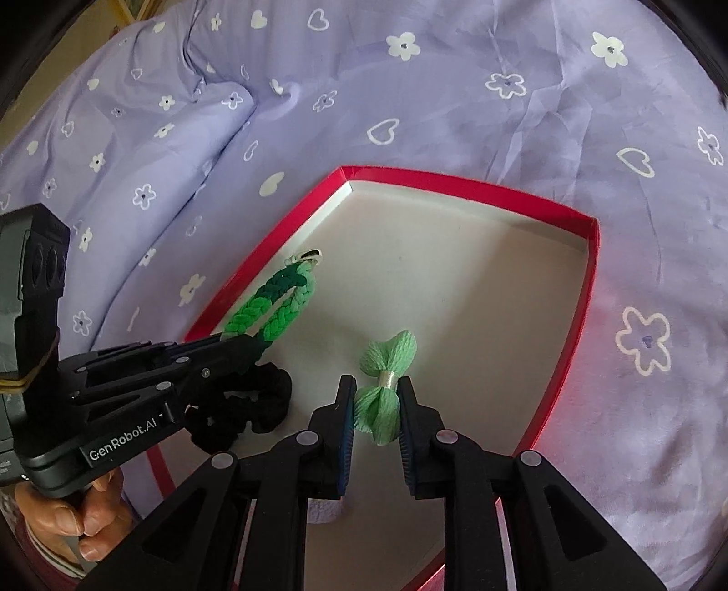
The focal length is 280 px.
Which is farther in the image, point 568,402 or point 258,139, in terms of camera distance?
point 258,139

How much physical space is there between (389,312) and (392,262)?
3.8cm

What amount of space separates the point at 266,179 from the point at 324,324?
0.774 feet

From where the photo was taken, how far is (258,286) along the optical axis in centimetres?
21.2

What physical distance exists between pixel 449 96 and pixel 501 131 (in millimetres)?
77

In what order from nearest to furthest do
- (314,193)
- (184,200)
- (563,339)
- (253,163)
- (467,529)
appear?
(467,529) → (563,339) → (314,193) → (253,163) → (184,200)

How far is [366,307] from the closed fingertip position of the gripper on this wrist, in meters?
0.058

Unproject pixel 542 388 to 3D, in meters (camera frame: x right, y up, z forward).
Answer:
(0.082, -0.036, 0.111)

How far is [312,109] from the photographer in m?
0.318

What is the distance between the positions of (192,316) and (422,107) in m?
0.309

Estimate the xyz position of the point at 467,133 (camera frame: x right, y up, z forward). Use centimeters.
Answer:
(8.8, 16.0, 20.4)

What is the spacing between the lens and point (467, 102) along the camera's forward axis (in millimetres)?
207

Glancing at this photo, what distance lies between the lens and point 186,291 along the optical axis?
0.256 meters

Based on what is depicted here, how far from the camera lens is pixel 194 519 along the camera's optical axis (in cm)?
4.5

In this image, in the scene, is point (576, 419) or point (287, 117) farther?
point (287, 117)

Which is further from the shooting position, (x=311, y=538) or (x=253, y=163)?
(x=253, y=163)

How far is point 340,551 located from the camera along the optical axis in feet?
0.327

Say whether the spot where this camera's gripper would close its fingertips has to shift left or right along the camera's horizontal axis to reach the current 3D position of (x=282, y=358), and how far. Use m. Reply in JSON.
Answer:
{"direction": "left", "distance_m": 0.056}

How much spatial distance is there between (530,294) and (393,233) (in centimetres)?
10.4

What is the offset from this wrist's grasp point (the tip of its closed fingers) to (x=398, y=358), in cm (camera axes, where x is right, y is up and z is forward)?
(1.2, 1.7, -1.2)

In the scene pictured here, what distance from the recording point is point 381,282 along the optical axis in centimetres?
17.8

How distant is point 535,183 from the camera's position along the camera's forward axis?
0.162m

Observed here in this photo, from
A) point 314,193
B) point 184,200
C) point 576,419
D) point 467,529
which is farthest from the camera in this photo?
point 184,200

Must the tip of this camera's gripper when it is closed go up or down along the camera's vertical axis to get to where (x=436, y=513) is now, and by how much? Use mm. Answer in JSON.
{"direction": "down", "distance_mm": 53}

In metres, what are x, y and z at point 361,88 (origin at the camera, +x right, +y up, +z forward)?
(-0.008, 0.285, 0.275)

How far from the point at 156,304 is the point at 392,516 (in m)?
0.337

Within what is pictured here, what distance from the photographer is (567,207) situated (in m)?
0.125
